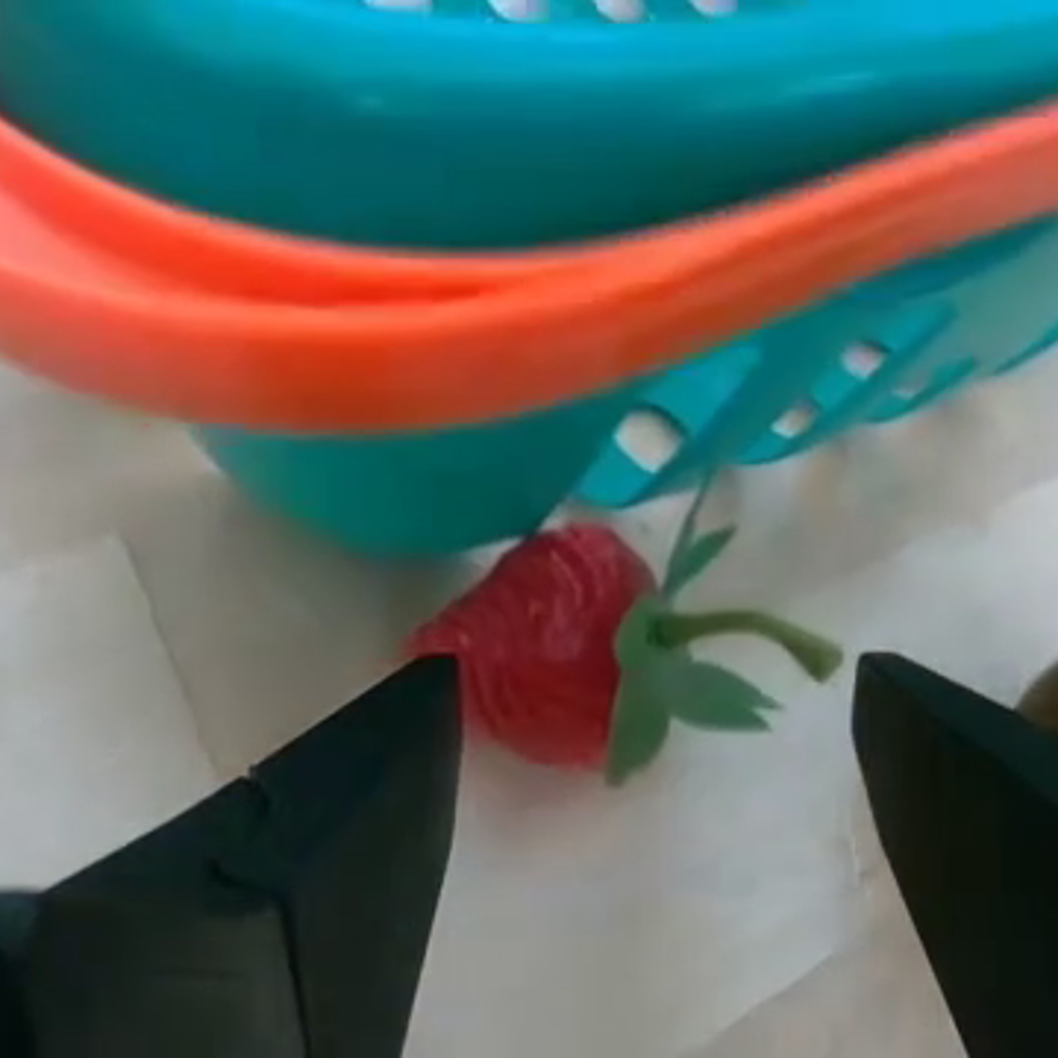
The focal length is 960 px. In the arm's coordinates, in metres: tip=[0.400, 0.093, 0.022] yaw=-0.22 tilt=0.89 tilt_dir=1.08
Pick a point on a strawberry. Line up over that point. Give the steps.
Strawberry: pixel (536, 639)
Where the gripper would land: (615, 744)
Offset right in the image ≈ -0.013 m
Offset up in the image ≈ 0.009 m
Image right, in the arm's axes = (cos(yaw), sin(yaw)) = (cos(-0.22), sin(-0.22)) = (0.976, -0.218)
Image up, in the arm's axes = (-sin(yaw), cos(yaw)) = (0.218, 0.976)
Move = offset right · image right + offset up · image up = -0.013 · (0.976, -0.218) + 0.009 · (0.218, 0.976) = (-0.011, 0.012) m
New position = tip + move = (0.400, 0.093) + (-0.011, 0.012) = (0.389, 0.105) m
Distance to move = √((-0.011)² + 0.012²) = 0.016 m
Lined up to begin with (within 0.02 m)? 0.016 < 0.02, so yes
